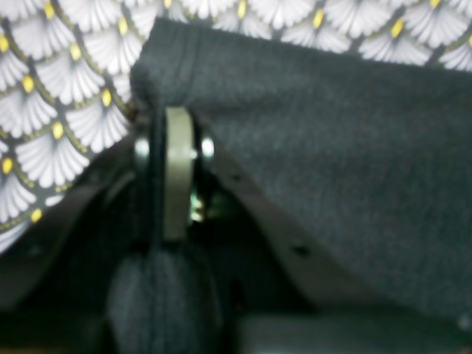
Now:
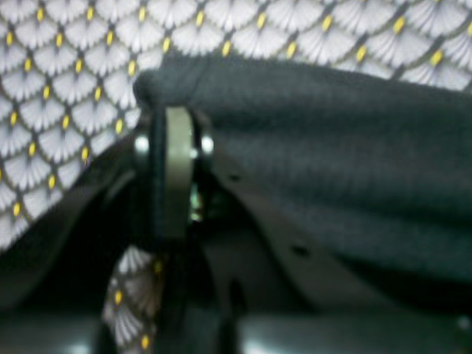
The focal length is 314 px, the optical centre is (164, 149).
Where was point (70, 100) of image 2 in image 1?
out of view
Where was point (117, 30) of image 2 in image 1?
[22, 153]
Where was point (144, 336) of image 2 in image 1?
out of view
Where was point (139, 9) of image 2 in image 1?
[56, 123]
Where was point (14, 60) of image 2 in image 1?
out of view
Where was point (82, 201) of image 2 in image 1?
on the gripper
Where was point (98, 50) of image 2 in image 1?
out of view
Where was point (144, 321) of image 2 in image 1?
out of view
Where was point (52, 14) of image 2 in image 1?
out of view
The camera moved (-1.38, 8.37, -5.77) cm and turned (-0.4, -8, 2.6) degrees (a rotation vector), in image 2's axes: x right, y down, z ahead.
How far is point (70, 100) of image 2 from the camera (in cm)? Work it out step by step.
In image 1: out of view, so can't triangulate
Depth ~ 20.8 cm
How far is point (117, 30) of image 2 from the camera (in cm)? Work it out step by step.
In image 1: (22, 153)
Lens distortion: small
Corrected for the turn = (22, 153) rotated by (0.4, 8, -2.6) degrees = (72, 156)
Disparity in y = 156 - 30 = 126 px
Pixels from centre = 156 - 149 = 7 px
Depth = (focal length * move down - pixels from centre * move ahead) / disparity = (314 * 8.37 - 7 * (-5.77)) / 126 = (2628.18 - (-40.39)) / 126 = 2668.57 / 126 = 21.2 cm
